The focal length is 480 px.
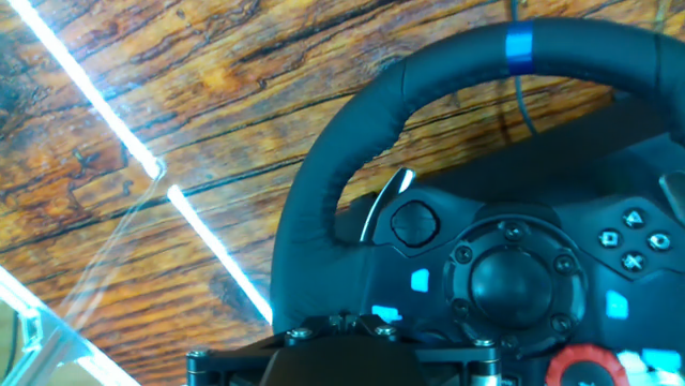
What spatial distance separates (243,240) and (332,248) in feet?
0.70

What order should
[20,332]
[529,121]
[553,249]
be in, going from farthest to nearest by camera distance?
[20,332], [529,121], [553,249]

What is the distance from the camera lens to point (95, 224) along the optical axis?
47.6 cm

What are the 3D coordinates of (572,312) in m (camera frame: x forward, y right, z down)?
(0.221, 0.102, 0.051)

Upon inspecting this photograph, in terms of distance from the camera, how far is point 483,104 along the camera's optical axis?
0.36 metres

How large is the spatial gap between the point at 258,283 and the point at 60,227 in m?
0.20

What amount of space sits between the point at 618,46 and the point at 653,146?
8.9cm

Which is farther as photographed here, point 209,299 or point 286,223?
point 209,299

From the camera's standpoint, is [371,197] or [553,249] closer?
[553,249]

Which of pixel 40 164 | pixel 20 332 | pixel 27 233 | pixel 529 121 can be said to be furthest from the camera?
pixel 20 332

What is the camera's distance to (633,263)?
214mm

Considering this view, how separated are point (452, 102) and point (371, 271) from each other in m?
0.16

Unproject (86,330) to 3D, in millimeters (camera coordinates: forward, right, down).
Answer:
(587, -316, 158)

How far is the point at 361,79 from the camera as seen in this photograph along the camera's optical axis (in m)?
0.36

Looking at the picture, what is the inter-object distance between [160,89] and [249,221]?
14.0cm

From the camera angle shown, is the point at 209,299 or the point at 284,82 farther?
the point at 209,299

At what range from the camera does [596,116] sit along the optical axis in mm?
311

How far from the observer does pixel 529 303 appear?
0.753ft

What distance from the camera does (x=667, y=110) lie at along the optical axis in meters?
0.22

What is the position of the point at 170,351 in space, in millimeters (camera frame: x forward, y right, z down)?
(592, -215, 184)

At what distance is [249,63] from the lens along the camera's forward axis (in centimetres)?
35.9

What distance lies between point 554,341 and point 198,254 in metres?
0.36

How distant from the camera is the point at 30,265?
52.5 cm
